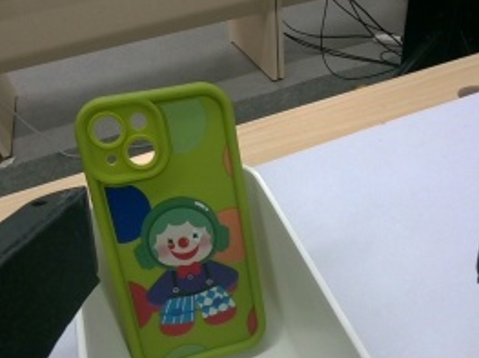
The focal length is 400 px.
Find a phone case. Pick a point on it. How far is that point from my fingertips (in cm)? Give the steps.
Where the fingertips would meet: pixel (287, 198), depth ≈ 11.4 cm
Phone case: pixel (168, 197), depth ≈ 20.0 cm
Forward = object depth − fingertip depth = 20.0 − 11.4 = 8.6 cm
Right of the fingertips ≈ -5.3 cm
Down from the fingertips ≈ 0.5 cm
Straight-line distance = √(forward² + right² + down²) = √(8.6² + (-5.3)² + 0.5²) = 10.1 cm
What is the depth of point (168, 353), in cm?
21.6
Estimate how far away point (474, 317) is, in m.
0.236
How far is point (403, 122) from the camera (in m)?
0.391
